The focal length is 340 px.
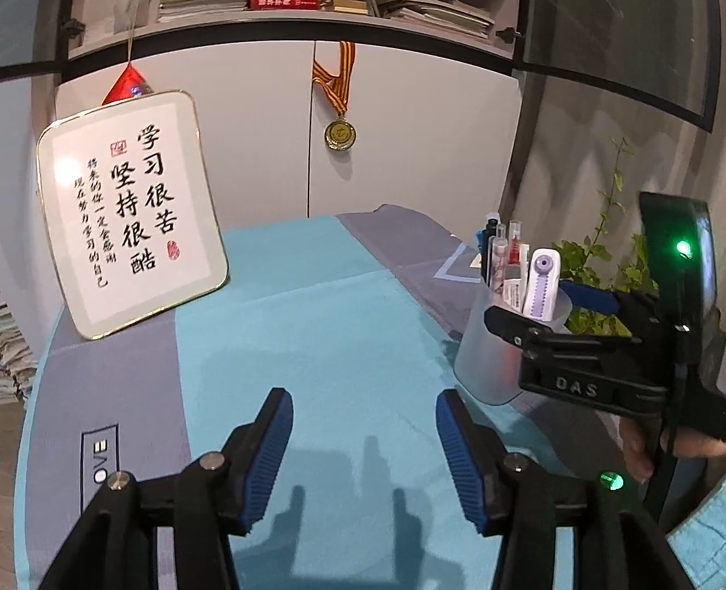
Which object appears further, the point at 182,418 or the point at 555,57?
the point at 555,57

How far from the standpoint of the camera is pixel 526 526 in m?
0.049

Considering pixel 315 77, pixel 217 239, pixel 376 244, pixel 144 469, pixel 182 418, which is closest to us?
pixel 144 469

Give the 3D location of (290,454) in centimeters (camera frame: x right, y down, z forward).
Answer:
(-5.1, 11.0, 21.1)

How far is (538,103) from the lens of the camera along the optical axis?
2.362 ft

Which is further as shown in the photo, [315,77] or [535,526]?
[315,77]

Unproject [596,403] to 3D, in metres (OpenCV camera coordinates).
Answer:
(0.110, 0.050, 0.124)

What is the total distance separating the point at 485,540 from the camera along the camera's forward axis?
0.162m

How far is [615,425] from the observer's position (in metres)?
0.232

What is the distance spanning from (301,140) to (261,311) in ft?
1.396

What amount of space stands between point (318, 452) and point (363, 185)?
2.008ft

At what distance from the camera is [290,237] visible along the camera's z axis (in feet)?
1.539

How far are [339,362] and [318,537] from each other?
0.500ft

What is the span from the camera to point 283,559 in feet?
0.485

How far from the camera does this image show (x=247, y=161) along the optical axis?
592mm

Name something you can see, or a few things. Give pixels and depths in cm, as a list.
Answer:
- framed calligraphy board (131,211): 28.1 cm
- medal (340,133): 61.2 cm
- cup (482,359): 24.7 cm

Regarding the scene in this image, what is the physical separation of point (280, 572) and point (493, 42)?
107.9 cm

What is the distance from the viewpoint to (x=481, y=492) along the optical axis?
63mm
